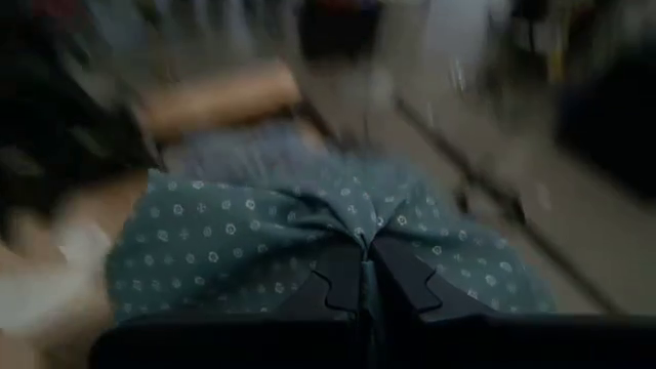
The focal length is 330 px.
<question>Pick the farther one: the teal garment seen at (361,238) or pixel (125,185).</question>
<answer>Pixel (125,185)</answer>
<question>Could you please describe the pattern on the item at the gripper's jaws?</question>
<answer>It has a repeating pattern of small, pale flower-like motifs.</answer>
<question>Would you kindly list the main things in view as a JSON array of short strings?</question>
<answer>["teal patterned fabric", "black gripper jaws", "blurry tan cylindrical object", "blurry greyish-blue material", "long thin dark object"]</answer>
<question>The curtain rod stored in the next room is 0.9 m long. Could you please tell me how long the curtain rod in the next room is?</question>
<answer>The curtain rod in the next room is 0.9 m long.</answer>
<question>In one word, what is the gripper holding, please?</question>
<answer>Fabric</answer>
